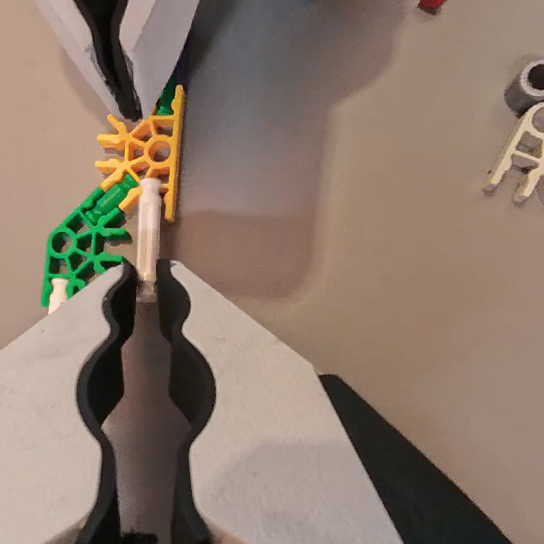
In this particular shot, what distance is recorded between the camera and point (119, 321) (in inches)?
4.56

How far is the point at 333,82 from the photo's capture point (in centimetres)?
16.6

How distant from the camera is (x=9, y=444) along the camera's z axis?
0.07 meters

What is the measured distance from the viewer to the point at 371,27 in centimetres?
16.8
